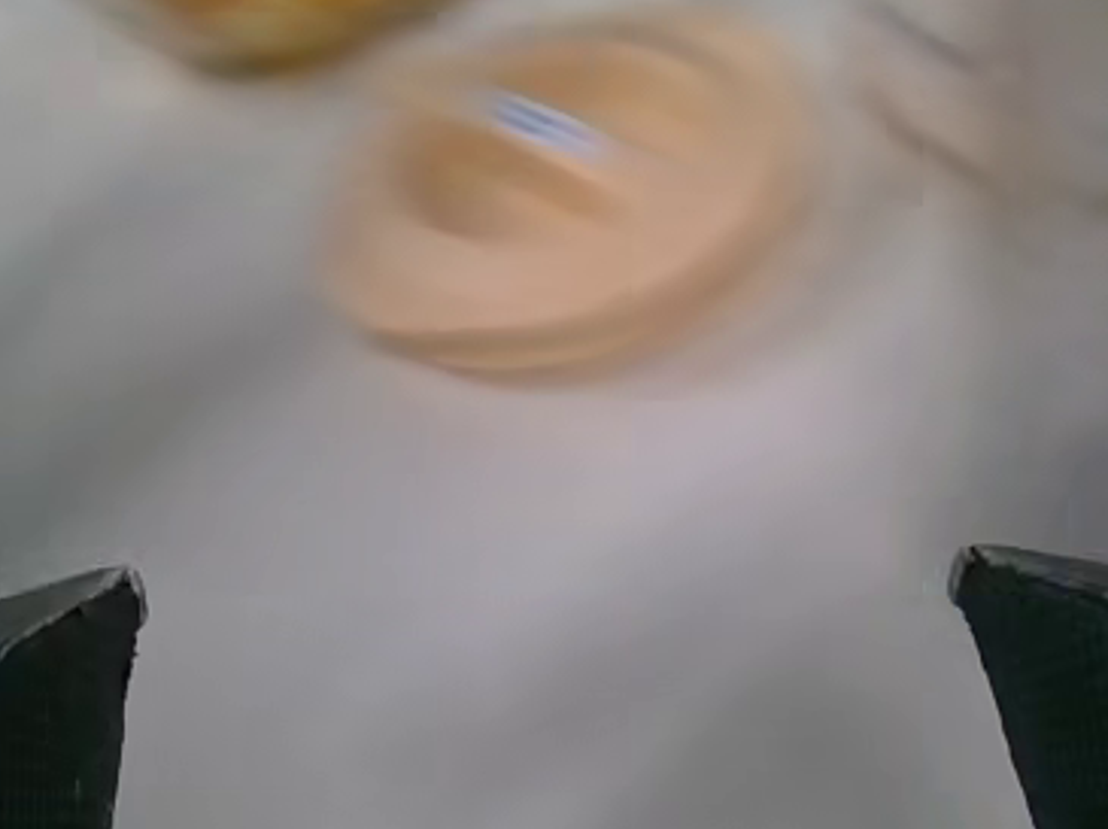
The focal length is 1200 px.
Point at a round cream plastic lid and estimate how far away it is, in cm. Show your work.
Location: (569, 189)
Edge pixels: (329, 244), (812, 151)
Apparent size = sqrt((812 - 329)**2 + (244 - 151)**2) = 492 px
Real size ~ 13.6 cm
Depth = focal length * real size / apparent size = 1200 * 13.6 / 492 = 33.2 cm
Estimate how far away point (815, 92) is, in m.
0.349
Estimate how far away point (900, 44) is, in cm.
30.1
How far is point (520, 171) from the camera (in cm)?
32.5
